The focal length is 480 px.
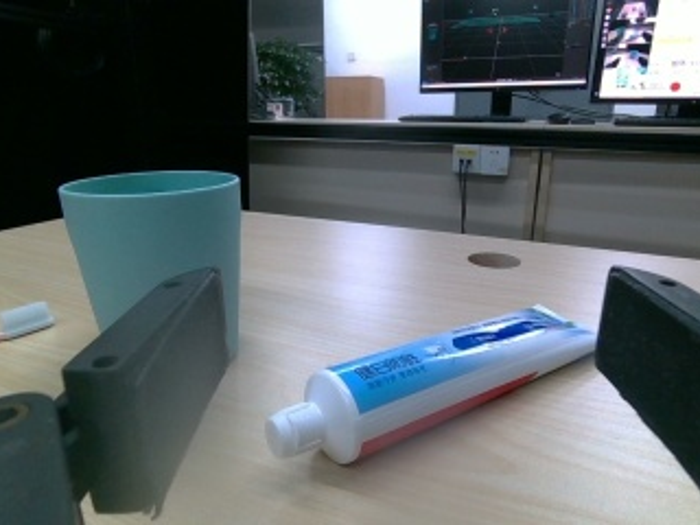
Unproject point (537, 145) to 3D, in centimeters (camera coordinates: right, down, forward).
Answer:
(45.1, -28.2, 112.3)

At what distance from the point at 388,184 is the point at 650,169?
29.97 inches

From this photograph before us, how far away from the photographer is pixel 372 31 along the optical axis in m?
2.272

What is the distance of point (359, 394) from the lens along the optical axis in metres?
0.181

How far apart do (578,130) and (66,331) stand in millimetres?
1071

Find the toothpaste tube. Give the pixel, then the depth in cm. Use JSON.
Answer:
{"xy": [434, 379], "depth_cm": 20.0}

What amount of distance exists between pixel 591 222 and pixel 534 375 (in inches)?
51.23

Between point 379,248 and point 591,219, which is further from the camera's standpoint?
point 591,219

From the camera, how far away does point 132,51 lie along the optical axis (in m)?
1.297

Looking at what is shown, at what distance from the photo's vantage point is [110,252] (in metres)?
0.219

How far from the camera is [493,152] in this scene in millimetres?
1405

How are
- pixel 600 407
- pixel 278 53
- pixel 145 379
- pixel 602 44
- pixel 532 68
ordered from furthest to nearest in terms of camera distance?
pixel 278 53
pixel 532 68
pixel 602 44
pixel 600 407
pixel 145 379

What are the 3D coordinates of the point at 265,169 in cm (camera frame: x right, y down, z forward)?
(-30.3, -33.8, 174.2)

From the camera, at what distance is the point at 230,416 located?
0.732 feet

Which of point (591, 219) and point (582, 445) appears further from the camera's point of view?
point (591, 219)

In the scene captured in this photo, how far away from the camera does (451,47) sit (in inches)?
68.23

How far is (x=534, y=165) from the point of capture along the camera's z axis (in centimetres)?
138.3

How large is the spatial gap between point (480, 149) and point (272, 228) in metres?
1.025
